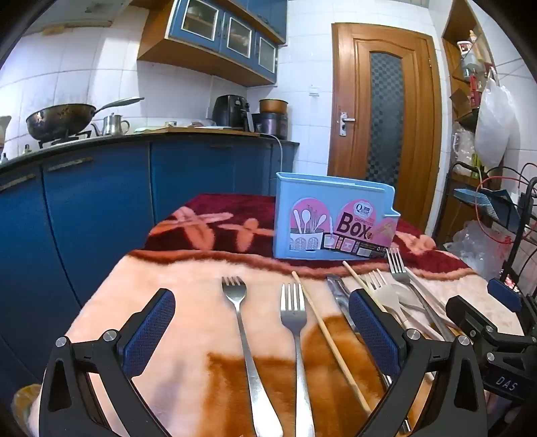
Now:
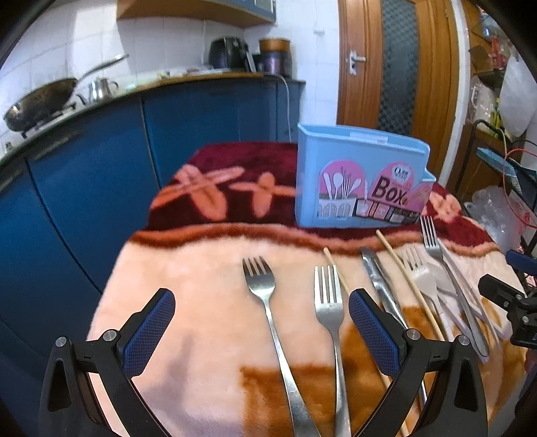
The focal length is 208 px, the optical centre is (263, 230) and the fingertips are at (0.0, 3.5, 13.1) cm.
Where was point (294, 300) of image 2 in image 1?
[262, 307]
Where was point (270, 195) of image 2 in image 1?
[252, 234]
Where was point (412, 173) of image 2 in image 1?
[374, 209]
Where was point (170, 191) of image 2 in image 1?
[167, 224]
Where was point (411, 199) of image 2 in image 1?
[375, 233]
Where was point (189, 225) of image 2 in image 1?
[180, 250]
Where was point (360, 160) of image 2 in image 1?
[325, 198]
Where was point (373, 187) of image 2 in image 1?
[337, 222]
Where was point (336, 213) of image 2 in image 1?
[306, 246]
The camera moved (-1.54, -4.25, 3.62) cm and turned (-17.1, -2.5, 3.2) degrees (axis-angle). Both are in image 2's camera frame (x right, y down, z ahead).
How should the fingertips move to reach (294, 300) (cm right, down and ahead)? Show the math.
In image 1: (262, 307)
Lens distortion: small
Without the rotation = (262, 307) rotated by (17.1, 2.5, -3.2) degrees = (273, 241)
Shift in y = 241 - 300 = -59 px
Pixels from centre = 241 - 230 = 11 px
Depth = (focal length * move down - pixels from centre * move ahead) / shift = (208 * (-4.25) - 11 * 3.62) / (-59) = (-884 - 39.82) / (-59) = -923.82 / (-59) = 15.7 cm
Right of the camera ~ 2.4 cm
Down from the camera ~ 5.6 cm
From the fingertips = (right, down, depth) - fingertips = (2.4, 5.6, 15.7) - (0.0, 3.5, 13.1) = (2.4, 2.1, 2.6) cm
Between the fingers? no
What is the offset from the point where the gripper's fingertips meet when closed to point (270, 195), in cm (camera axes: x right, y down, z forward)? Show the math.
In image 1: (252, 234)
Lens distortion: small
Without the rotation = (252, 234) rotated by (17.1, 2.5, -3.2) degrees = (259, 171)
Shift in y = 171 - 195 = -24 px
Pixels from centre = 171 - 230 = -59 px
Depth = (focal length * move down - pixels from centre * move ahead) / shift = (208 * (-4.25) - (-59) * 3.62) / (-24) = (-884 - (-213.58)) / (-24) = -670.42 / (-24) = 27.9 cm
Right of the camera = (x - centre x) * depth / focal length = (270 - 263) * 27.9 / 208 = 0.9 cm
Down from the camera = (y - centre y) * depth / focal length = (195 - 230) * 27.9 / 208 = -4.7 cm
From the fingertips = (right, down, depth) - fingertips = (0.9, -4.7, 27.9) - (0.0, 3.5, 13.1) = (0.9, -8.2, 14.8) cm
Between the fingers? no
